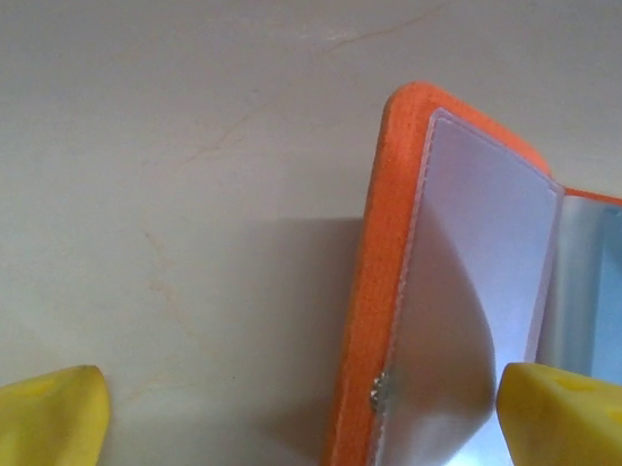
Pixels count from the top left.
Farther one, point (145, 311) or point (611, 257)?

point (611, 257)

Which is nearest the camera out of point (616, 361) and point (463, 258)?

point (463, 258)

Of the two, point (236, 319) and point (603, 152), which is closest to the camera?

point (236, 319)

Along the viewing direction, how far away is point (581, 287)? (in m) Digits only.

0.121

